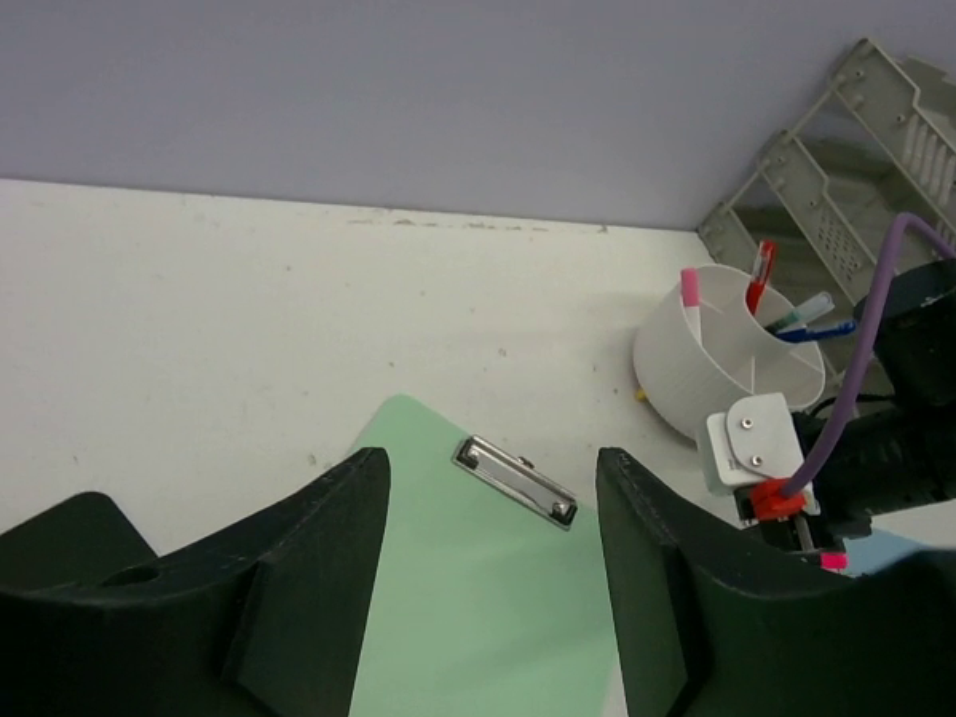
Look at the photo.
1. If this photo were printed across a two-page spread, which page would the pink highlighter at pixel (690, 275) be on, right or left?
Right
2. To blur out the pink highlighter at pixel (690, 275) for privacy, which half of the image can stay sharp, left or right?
Left
